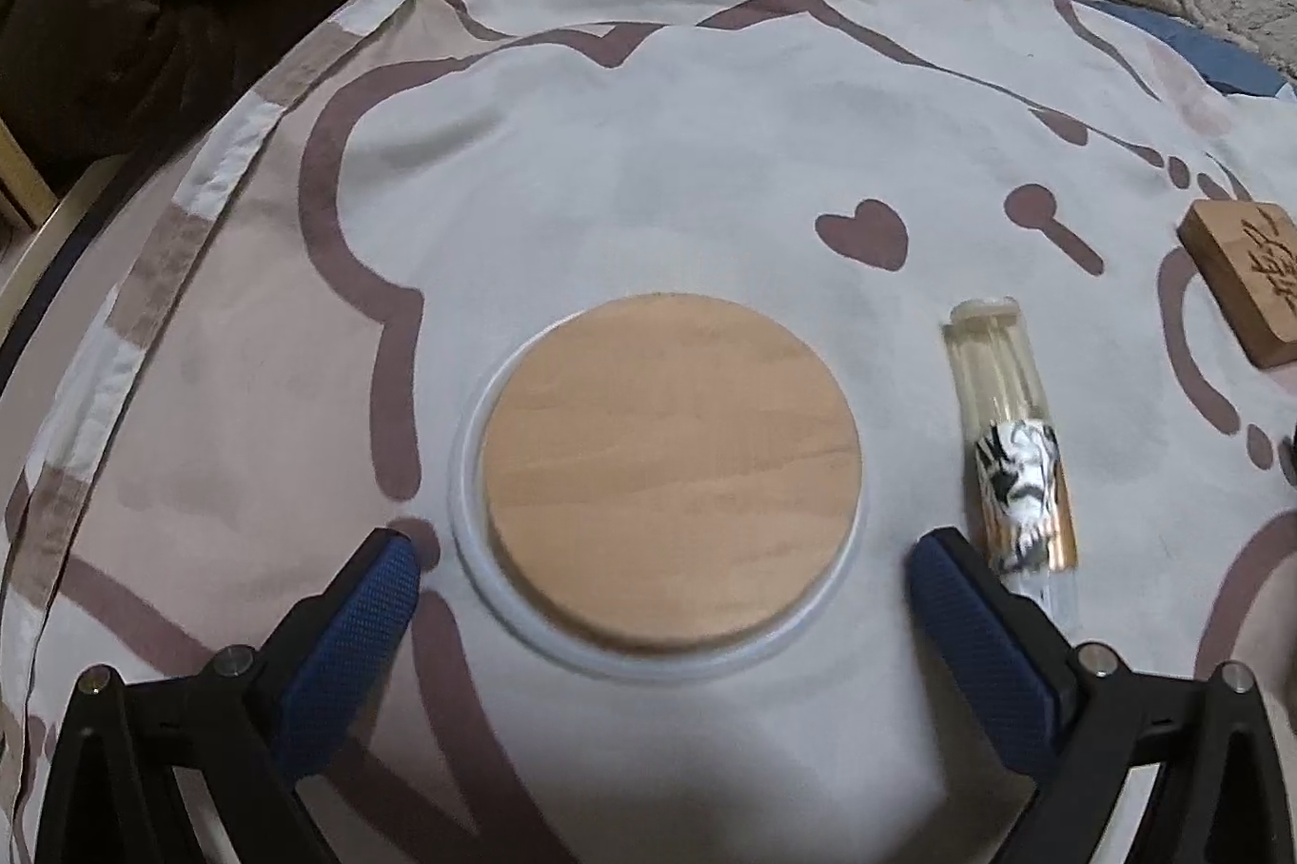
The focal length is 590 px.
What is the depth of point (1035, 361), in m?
0.118
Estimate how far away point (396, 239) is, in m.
0.140
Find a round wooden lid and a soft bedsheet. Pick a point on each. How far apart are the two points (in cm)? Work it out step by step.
Round wooden lid: pixel (674, 461), depth ≈ 9.5 cm
Soft bedsheet: pixel (568, 117), depth ≈ 16.3 cm
Gap in the image plane ≈ 9.6 cm
Depth gap = 16.3 - 9.5 = 6.8 cm
Straight-line distance = √(gap in the image plane² + depth gap²) = √(9.6² + 6.8²) = 11.8 cm
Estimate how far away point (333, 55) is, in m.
0.136
